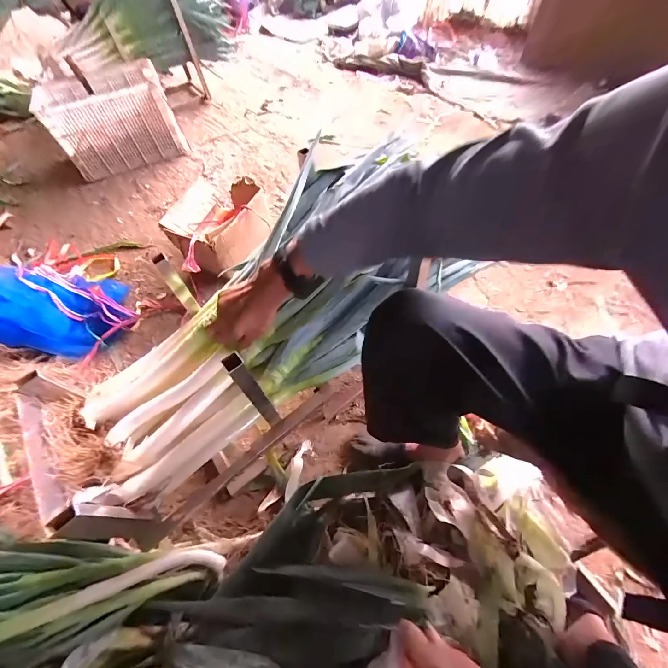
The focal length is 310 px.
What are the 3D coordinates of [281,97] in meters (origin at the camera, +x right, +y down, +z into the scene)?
(-0.283, -1.278, 1.688)

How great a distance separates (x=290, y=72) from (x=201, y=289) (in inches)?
65.48

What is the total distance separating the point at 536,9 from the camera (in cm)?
162.1

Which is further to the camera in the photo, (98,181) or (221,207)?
(98,181)

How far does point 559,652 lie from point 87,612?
0.755 m

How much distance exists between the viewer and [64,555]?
0.552m

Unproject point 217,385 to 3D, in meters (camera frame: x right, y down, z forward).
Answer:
(-0.214, 0.094, 0.573)

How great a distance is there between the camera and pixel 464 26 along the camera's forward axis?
5.563 feet

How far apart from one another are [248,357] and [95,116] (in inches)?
54.33

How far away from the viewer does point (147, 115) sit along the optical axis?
1.290 meters

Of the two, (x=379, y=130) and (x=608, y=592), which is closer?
(x=608, y=592)

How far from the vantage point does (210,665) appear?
0.472m

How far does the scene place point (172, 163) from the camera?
142.6cm

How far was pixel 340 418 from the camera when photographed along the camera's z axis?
78.8 centimetres

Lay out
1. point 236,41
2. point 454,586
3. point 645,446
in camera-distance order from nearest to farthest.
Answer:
point 645,446 < point 454,586 < point 236,41

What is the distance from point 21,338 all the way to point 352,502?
3.211 ft

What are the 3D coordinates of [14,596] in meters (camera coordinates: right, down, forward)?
(-0.506, 0.416, 0.494)

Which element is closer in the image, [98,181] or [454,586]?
[454,586]

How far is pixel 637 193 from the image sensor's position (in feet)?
0.757

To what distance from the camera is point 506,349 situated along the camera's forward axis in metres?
0.386

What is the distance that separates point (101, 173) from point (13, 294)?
802mm

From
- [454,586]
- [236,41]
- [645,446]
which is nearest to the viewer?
[645,446]

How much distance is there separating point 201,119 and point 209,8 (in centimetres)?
57.2
